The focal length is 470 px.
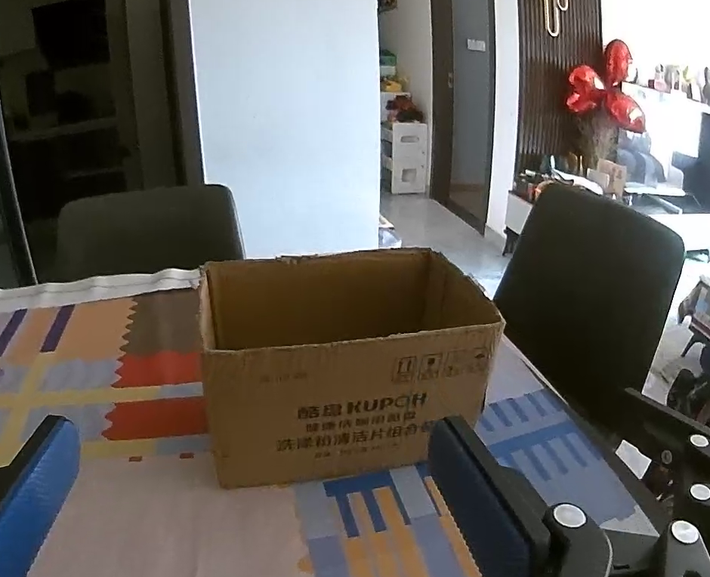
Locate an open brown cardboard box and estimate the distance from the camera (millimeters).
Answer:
(347, 374), 326 millimeters

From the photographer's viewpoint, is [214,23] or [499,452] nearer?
[499,452]

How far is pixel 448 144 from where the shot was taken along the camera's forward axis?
11.909 feet

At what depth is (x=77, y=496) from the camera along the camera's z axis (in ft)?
1.071

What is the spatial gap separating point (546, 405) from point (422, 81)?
3.543 meters

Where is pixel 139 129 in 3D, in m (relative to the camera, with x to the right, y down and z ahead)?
(-0.750, -0.581, 1.464)

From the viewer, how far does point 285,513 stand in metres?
0.348

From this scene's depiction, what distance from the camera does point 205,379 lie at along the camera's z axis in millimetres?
301

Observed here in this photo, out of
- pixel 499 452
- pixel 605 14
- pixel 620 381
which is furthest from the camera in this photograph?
pixel 605 14

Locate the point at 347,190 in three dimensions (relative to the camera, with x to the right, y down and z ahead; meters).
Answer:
(-0.021, -0.333, 1.570)

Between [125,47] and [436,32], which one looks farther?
[436,32]

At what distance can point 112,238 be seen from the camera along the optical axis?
2.616 feet

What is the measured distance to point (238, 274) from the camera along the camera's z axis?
422 millimetres

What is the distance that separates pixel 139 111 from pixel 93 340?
120.3cm

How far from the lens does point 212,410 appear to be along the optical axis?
0.316 meters

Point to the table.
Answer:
[158,547]

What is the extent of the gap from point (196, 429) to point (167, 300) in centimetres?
28.8

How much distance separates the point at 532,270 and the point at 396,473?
0.645 metres

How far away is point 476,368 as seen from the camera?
35.7 cm
